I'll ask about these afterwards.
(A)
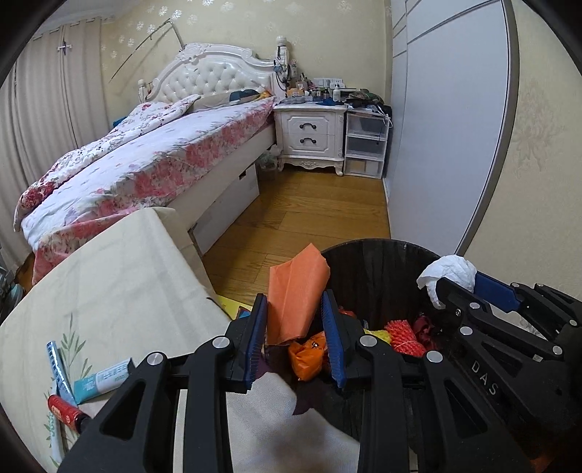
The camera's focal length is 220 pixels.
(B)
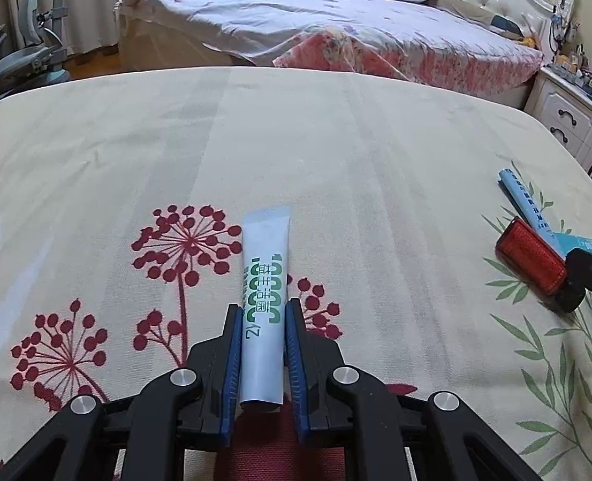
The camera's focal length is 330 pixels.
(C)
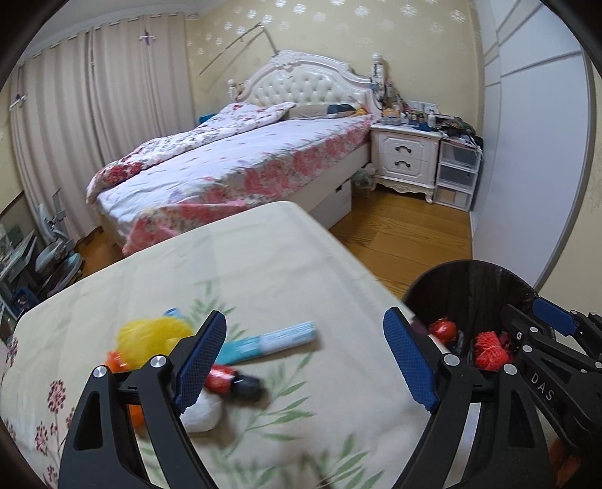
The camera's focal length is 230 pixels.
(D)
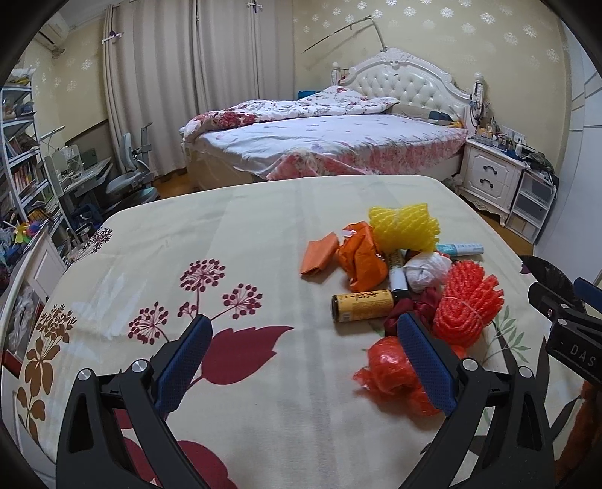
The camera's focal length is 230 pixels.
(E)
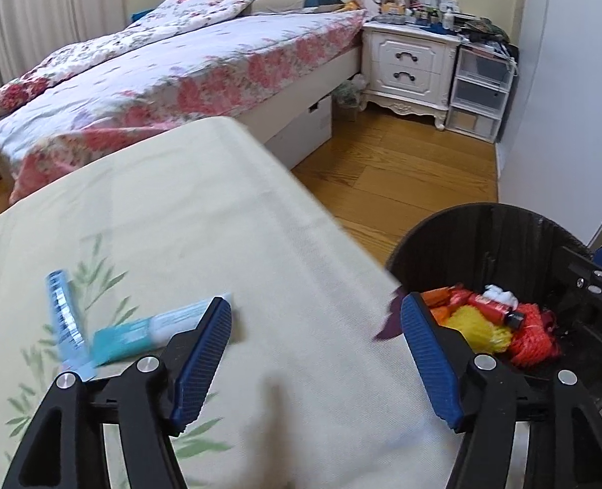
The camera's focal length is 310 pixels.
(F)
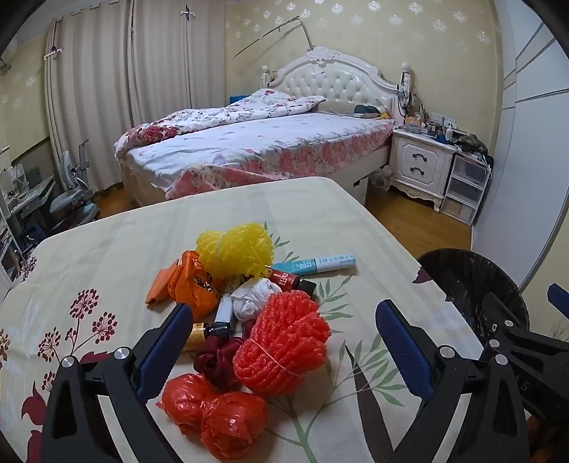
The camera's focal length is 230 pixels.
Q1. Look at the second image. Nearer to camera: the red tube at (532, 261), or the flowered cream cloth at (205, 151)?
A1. The red tube

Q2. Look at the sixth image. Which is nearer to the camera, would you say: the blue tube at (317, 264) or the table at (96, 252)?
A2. The blue tube

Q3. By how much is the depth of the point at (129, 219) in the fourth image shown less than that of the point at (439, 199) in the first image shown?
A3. 145 mm

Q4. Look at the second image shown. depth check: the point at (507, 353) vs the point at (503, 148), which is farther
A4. The point at (503, 148)

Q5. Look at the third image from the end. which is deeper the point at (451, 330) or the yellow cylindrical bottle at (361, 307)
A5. The yellow cylindrical bottle at (361, 307)

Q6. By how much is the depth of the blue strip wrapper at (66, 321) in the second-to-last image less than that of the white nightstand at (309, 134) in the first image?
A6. 1360 mm

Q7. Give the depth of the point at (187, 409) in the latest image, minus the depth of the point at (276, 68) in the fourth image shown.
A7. -2231 mm

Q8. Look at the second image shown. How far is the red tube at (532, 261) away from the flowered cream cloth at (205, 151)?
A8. 221 mm

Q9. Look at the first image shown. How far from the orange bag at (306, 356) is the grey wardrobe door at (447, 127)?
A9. 631 mm

